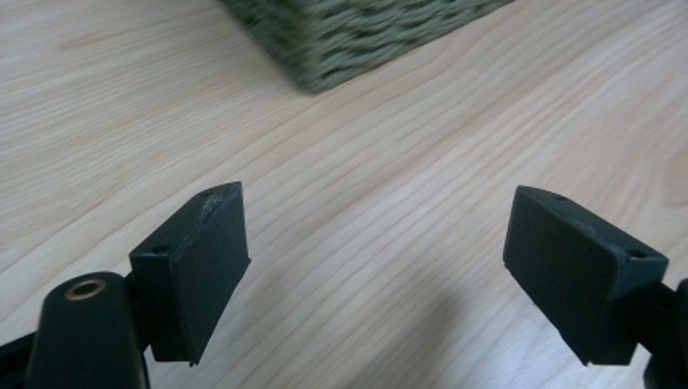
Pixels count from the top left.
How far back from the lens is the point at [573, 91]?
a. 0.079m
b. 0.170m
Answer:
b
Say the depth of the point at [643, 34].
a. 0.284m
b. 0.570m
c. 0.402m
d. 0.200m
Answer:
d
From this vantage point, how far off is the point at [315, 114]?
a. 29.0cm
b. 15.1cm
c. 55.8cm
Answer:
b
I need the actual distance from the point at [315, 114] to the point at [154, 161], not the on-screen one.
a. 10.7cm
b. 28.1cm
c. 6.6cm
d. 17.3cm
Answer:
c
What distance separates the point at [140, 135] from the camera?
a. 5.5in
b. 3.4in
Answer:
a
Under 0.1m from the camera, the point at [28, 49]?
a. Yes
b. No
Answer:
b
